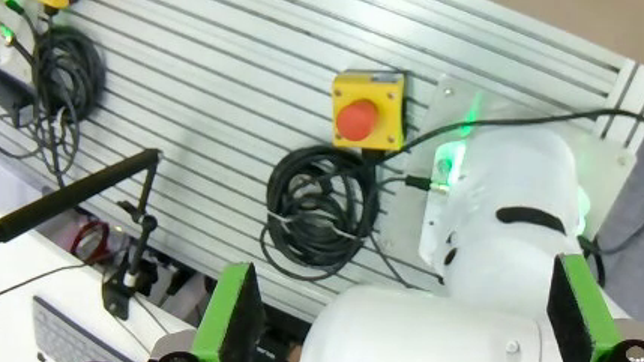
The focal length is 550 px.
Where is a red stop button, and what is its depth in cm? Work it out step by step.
Pixel: (356, 120)
Edge pixels: (337, 120), (376, 120)
Size in the image = 376 - 337 = 39 px
Physical size ~ 3.8 cm
Depth = focal length * physical size / size in the image = 550 * 3.8 / 39 = 53.6 cm
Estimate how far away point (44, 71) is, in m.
0.674
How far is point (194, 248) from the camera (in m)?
0.750
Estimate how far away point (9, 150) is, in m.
0.781
